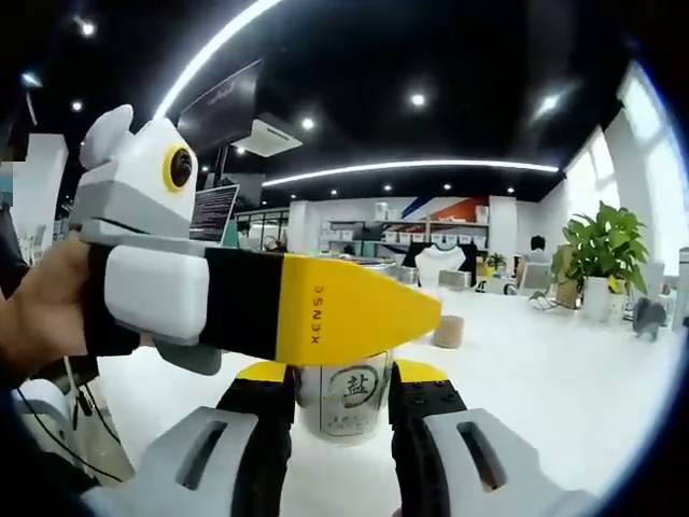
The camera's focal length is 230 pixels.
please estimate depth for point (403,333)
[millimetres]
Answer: 63 millimetres.
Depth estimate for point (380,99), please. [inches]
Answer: Close to 93.2 inches.
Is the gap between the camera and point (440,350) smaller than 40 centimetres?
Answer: yes
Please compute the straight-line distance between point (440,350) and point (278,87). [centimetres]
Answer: roughly 299.2 centimetres
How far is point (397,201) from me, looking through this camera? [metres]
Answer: I'd estimate 5.448 metres.
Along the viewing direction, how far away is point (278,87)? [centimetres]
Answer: About 210.0 centimetres.
